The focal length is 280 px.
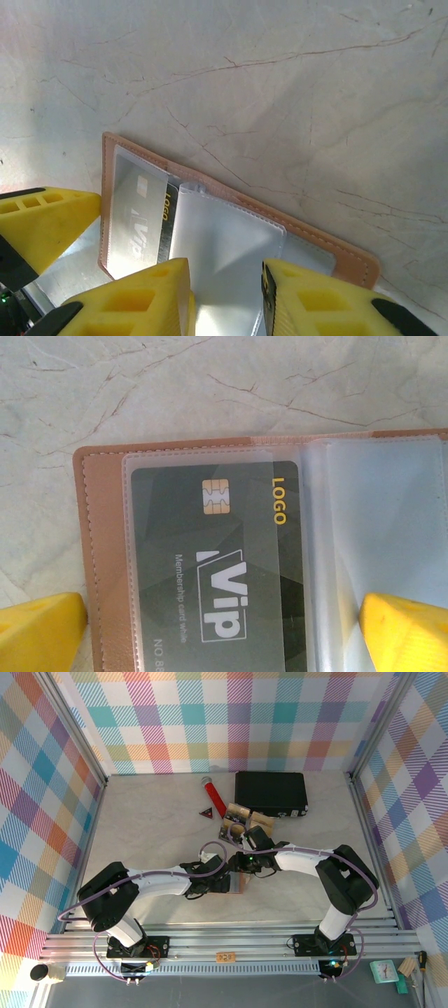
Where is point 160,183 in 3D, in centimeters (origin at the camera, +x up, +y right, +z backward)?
(-0.8, -3.2, -14.6)

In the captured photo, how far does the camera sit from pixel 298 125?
0.103 m

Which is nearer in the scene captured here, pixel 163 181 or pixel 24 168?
pixel 163 181

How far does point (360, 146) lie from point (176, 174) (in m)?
0.086

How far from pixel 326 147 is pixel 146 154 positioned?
9.7 centimetres

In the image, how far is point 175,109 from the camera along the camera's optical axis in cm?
14.0

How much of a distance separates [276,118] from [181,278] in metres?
0.068

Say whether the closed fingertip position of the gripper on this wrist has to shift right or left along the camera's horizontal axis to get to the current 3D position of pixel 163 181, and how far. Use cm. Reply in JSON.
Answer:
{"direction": "left", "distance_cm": 3.2}

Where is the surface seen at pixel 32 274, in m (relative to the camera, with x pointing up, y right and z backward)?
(-0.068, -0.121, -0.175)

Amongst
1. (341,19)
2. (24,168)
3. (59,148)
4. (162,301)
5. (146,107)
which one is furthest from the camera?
(24,168)

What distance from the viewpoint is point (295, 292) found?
6.8 centimetres

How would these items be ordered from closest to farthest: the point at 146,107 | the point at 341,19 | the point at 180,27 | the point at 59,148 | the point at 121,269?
the point at 341,19, the point at 180,27, the point at 146,107, the point at 121,269, the point at 59,148

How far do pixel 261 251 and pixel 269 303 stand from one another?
35 mm

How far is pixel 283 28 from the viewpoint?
101mm

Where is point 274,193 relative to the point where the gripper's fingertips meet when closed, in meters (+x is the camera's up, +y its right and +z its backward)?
(0.025, 0.021, -0.021)

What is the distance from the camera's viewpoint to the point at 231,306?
0.128 meters

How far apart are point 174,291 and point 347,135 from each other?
0.241 ft

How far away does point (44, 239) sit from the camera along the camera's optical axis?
0.562 feet

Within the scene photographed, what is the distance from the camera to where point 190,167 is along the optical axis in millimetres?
140

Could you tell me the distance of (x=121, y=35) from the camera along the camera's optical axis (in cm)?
15.6

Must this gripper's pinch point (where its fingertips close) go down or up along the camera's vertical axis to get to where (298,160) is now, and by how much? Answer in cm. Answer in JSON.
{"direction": "up", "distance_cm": 3.9}

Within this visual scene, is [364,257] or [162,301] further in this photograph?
[364,257]

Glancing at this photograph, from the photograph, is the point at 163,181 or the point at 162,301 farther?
the point at 163,181

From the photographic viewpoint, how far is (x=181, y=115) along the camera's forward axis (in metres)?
0.138

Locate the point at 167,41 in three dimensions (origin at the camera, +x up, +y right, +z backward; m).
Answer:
(0.063, -0.026, -0.136)

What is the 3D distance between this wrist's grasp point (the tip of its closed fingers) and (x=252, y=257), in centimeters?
2.9

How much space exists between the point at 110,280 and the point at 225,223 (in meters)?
0.135
